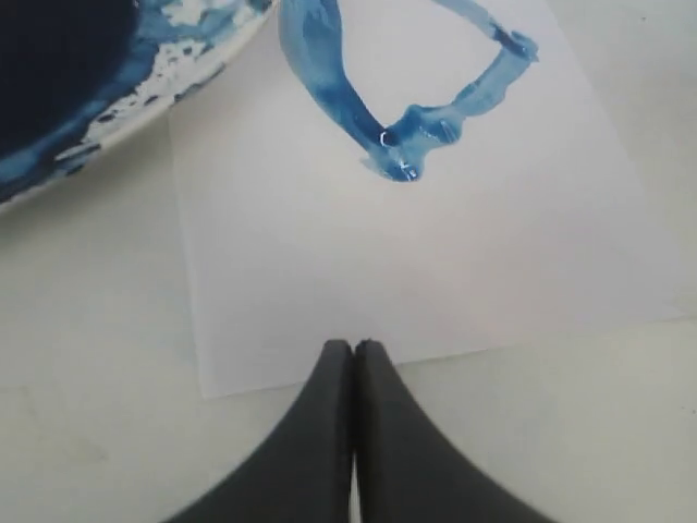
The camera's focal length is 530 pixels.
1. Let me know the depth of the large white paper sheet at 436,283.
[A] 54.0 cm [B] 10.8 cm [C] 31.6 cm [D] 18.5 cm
D
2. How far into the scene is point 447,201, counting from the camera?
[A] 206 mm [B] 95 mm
A
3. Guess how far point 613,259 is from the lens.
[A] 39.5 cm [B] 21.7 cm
B
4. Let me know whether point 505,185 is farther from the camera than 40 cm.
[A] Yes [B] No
B
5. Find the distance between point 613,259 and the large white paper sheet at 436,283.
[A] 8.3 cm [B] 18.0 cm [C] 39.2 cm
A
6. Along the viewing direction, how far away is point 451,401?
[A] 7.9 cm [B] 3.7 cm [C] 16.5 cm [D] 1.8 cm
C
